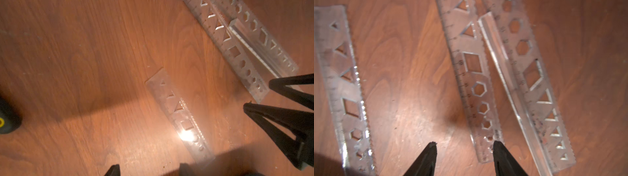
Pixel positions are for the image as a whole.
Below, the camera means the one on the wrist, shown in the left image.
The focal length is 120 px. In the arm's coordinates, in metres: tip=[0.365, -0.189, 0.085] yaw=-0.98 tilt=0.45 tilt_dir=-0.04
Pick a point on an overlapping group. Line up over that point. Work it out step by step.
Overlapping group: at (239, 41)
Where the gripper would land: (137, 132)
Error right in the picture ~ 0.156 m
Error up in the picture ~ 0.118 m
Picture right, in the arm's axes = (cos(yaw), sin(yaw)) = (cos(-0.98), sin(-0.98)) = (0.557, -0.830)
Picture up, in the arm's axes = (-sin(yaw), cos(yaw)) = (0.830, 0.557)
Move = error right * picture right + error up * picture up = 0.156 * (0.557, -0.830) + 0.118 * (0.830, 0.557) = (0.185, -0.064) m
New position = tip + move = (0.365, -0.189) + (0.185, -0.064) = (0.550, -0.253) m
Length of the move = sqrt(0.185**2 + (-0.064)**2) = 0.196 m
Lined up already (within 0.02 m)? 0.196 >= 0.02, so no
